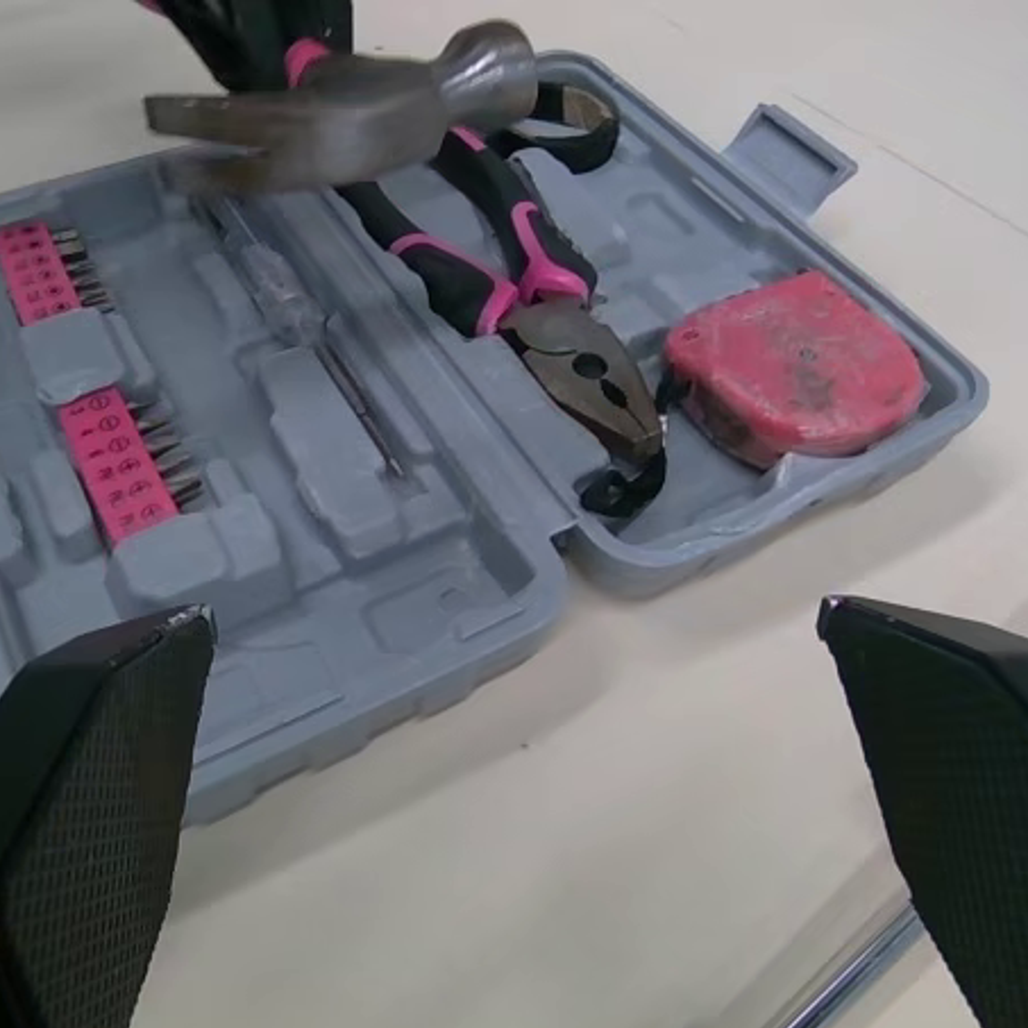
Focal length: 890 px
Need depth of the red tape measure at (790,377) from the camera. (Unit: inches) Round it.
9 inches
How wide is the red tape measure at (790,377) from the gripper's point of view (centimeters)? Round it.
6 centimeters
